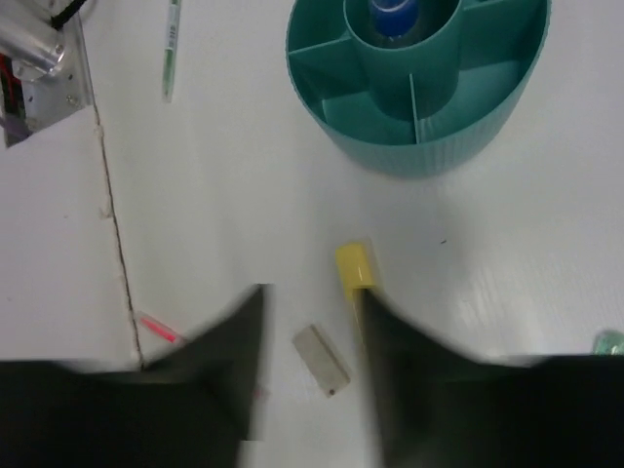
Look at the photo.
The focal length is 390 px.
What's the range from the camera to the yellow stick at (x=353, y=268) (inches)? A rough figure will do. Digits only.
12
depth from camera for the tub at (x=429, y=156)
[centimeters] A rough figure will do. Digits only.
22
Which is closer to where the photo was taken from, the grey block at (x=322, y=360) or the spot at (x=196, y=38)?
grey block at (x=322, y=360)
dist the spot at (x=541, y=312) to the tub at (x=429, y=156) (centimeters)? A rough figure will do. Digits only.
14
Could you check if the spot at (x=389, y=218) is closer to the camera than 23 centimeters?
No
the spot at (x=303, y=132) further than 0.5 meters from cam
No
